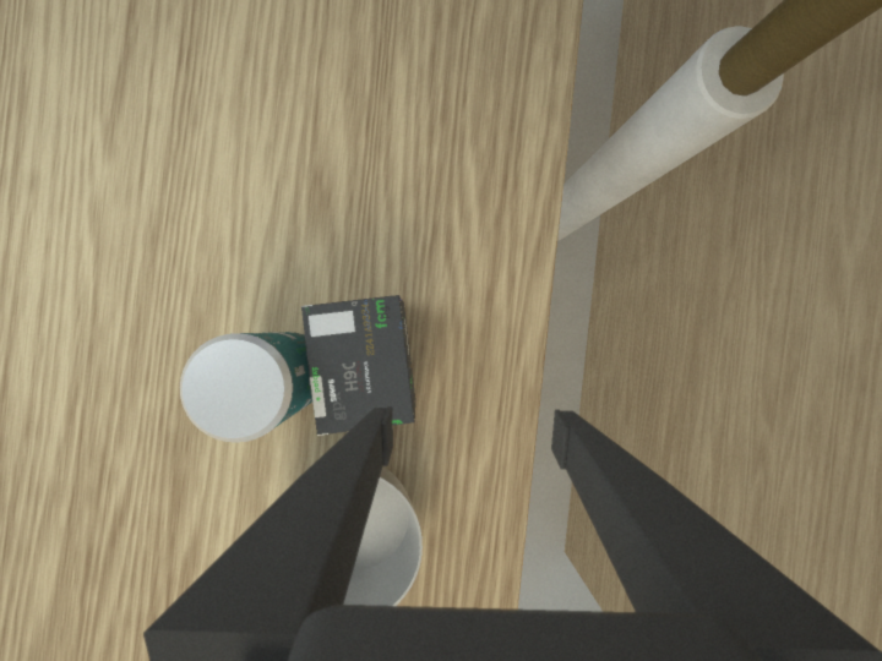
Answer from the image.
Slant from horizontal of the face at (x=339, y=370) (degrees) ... 0 deg
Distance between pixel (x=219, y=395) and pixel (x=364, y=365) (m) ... 0.096 m
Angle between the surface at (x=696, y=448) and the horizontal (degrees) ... 90 deg
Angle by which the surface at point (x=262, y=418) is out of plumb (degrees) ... 89 deg
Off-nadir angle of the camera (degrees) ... 3 deg
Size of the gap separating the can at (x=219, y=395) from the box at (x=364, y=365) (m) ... 0.006 m
